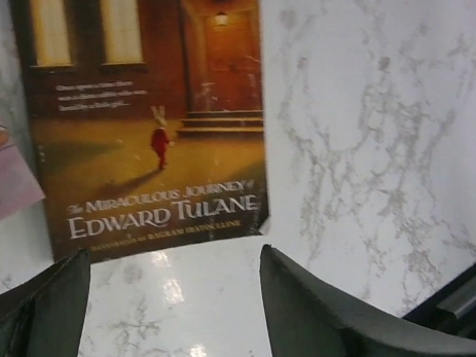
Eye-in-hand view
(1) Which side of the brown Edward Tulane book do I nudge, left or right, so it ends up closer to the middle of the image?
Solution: Left.
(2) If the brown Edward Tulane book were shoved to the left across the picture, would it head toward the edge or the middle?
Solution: The edge.
